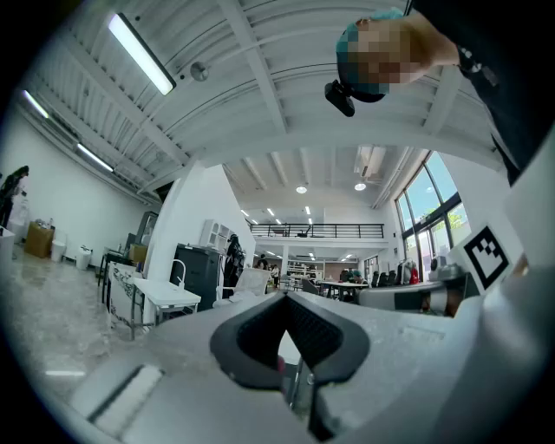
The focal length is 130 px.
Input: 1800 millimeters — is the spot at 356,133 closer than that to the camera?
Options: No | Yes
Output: Yes
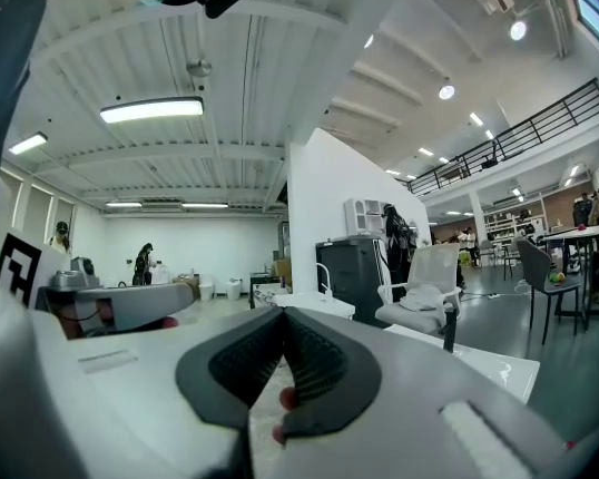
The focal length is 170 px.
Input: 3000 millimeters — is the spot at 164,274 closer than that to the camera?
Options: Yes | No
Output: No
